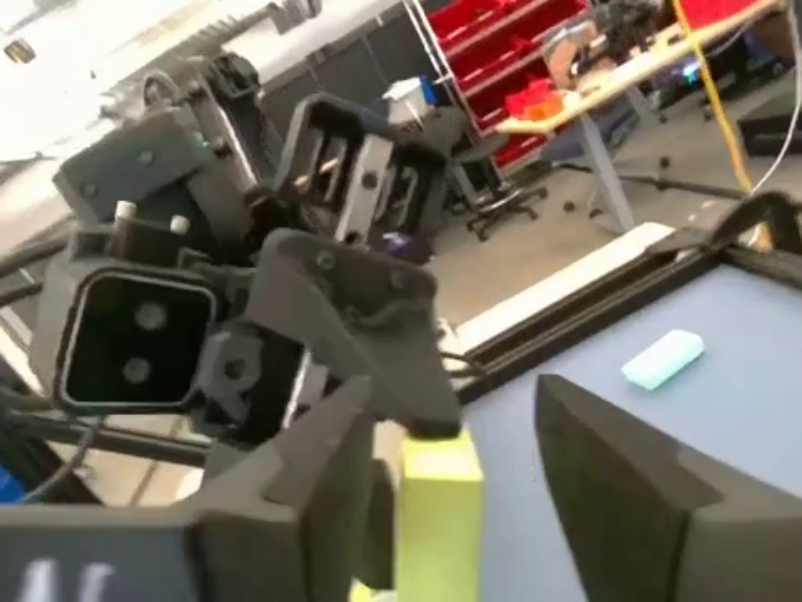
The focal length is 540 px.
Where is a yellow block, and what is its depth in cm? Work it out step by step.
Location: (440, 490)
Edge pixels: (399, 515), (480, 518)
Span in the image = sqrt((480 - 399)^2 + (518 - 515)^2) = 81 px
Real span ≈ 1.6 cm
Distance = focal length * real span / span in the image = 540 * 1.6 / 81 = 10.7 cm
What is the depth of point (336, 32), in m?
3.944
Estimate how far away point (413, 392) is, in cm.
12.0
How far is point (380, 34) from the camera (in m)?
3.868
